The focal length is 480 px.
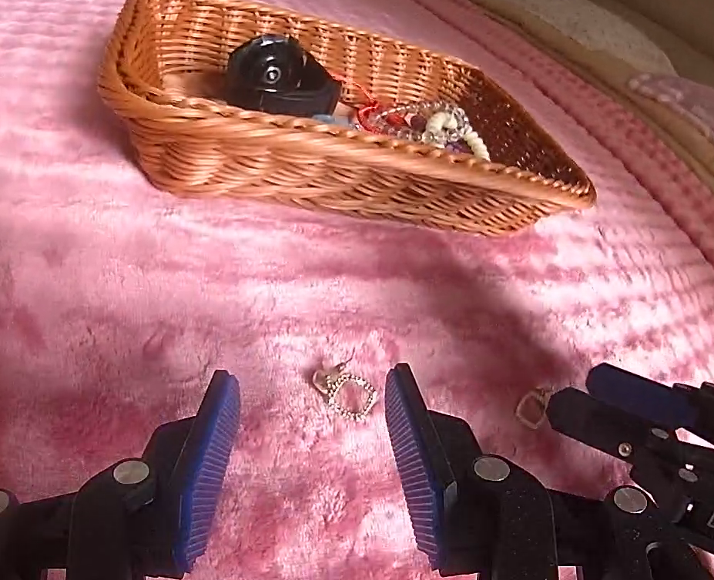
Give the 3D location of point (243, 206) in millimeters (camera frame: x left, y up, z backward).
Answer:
(54, 40, -220)

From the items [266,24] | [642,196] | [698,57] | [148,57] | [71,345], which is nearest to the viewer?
[71,345]

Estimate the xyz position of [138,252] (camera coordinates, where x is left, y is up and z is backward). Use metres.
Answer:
(0.087, 0.014, -0.174)

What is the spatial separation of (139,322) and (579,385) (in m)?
0.21

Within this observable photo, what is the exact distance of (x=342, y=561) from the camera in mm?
125

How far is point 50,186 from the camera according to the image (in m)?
0.17

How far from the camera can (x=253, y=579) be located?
0.11 meters

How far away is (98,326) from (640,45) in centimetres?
138.2

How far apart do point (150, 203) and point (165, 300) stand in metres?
0.06

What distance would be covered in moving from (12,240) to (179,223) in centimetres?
7.3

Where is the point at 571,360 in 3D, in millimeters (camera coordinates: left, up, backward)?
(-118, -40, -241)

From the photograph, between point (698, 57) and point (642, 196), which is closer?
point (642, 196)

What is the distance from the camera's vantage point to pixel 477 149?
307 mm

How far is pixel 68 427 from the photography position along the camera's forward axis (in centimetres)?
11.7

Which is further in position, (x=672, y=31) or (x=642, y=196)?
(x=672, y=31)

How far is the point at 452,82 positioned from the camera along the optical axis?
0.37 meters

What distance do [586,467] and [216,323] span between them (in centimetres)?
17.4

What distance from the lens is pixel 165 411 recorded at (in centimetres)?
13.5

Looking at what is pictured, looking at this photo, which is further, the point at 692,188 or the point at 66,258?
the point at 692,188

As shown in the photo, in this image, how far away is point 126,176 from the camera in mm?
200

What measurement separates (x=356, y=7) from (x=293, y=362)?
2.397 feet

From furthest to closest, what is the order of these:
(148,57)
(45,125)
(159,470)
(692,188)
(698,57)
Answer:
1. (698,57)
2. (692,188)
3. (148,57)
4. (45,125)
5. (159,470)

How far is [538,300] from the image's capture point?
270mm
